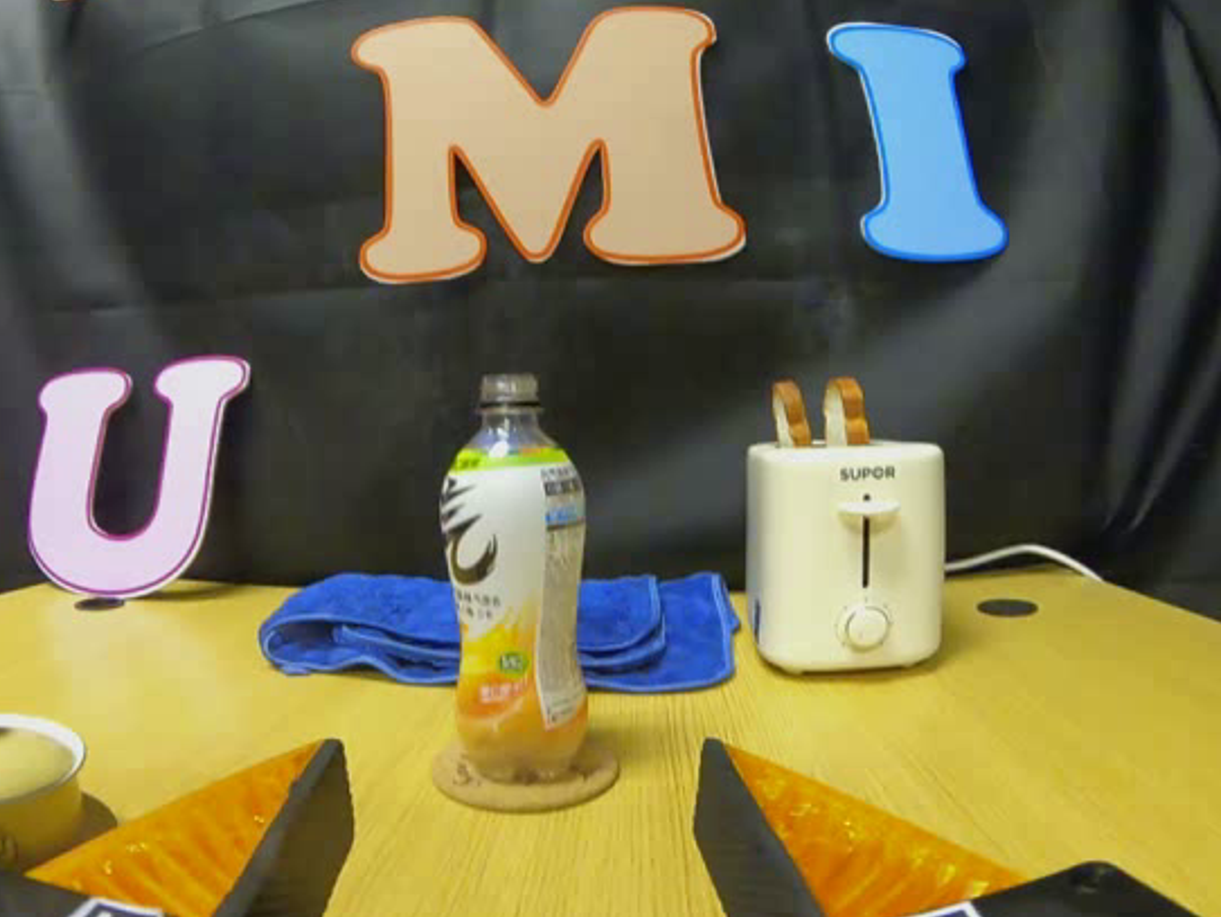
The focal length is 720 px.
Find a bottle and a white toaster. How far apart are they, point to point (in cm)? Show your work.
Bottle: pixel (514, 519), depth ≈ 30.8 cm
White toaster: pixel (845, 501), depth ≈ 43.1 cm
Offset in the image plane ≈ 20.5 cm
Depth offset = 43.1 − 30.8 = 12.3 cm
Straight-line distance = √(offset in the image plane² + depth offset²) = √(20.5² + 12.3²) = 23.9 cm
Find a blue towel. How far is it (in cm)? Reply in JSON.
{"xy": [366, 620], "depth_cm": 50.5}
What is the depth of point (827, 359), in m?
0.667
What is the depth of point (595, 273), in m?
0.662
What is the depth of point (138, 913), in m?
0.065
